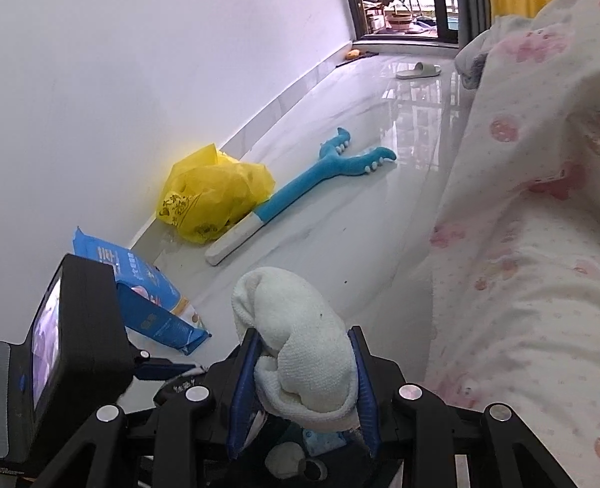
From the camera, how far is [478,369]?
0.490 ft

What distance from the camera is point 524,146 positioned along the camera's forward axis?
149 millimetres

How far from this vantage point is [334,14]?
1.508m

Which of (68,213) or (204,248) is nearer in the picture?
(68,213)

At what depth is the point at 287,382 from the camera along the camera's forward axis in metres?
0.094

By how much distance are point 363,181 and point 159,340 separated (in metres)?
0.694

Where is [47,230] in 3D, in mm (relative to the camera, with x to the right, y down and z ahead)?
(-652, -42, 595)

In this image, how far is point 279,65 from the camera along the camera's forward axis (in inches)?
48.63

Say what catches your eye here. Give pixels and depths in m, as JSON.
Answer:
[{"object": "pink-patterned white sheet", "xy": [554, 268], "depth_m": 0.137}, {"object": "rolled white sock", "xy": [299, 343], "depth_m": 0.094}, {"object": "yellow plastic bag", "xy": [209, 197], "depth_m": 0.799}, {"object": "slipper", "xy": [419, 70], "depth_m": 1.314}, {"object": "blue long-handled toy", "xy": [304, 187], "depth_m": 0.905}, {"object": "blue packet", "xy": [139, 288], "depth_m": 0.531}]

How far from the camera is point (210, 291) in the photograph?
30.41 inches

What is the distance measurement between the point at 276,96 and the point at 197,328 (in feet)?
3.420

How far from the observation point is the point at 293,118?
128.1 cm

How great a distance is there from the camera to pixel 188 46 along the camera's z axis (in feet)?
2.680

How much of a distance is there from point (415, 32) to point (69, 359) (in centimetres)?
261.5

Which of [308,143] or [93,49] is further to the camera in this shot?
[308,143]

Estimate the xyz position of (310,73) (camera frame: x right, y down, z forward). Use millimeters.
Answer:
(51, -890, 1437)

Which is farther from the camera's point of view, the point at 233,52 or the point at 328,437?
the point at 233,52

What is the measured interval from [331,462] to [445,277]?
0.393 metres
